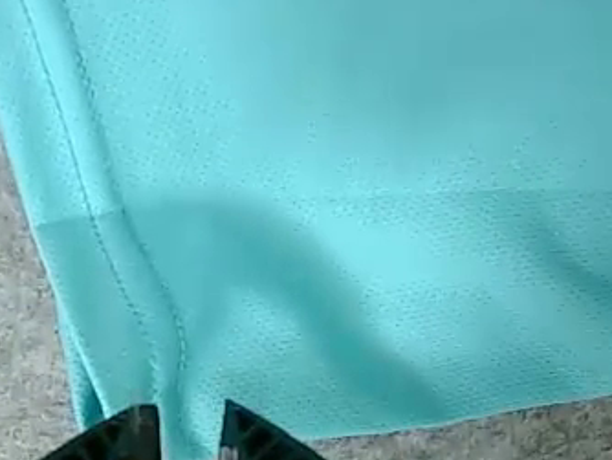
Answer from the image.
(1) Calculate the distance from point (x=347, y=418) to the teal fabric shirt @ (x=451, y=85). Tell me briefly.
Solution: It's about 7.7 centimetres.
(2) Calculate the distance from point (x=581, y=26) to point (x=574, y=167). Tell me briefly.
Solution: It's about 3.0 centimetres.
(3) Calculate the distance from point (x=334, y=332) to point (x=246, y=109). Tell me briefly.
Solution: It's about 5.4 centimetres.
(4) Calculate the distance from point (x=213, y=213) to point (x=349, y=52). Tell me briefly.
Solution: It's about 4.3 centimetres.
(5) Range to the teal fabric shirt @ (x=451, y=85)? Tell me briefly.
Solution: The depth is 18.1 centimetres.
(6) Looking at this photo, what's the depth of point (x=347, y=418)? Tell me briefly.
Solution: 19.4 centimetres or so.
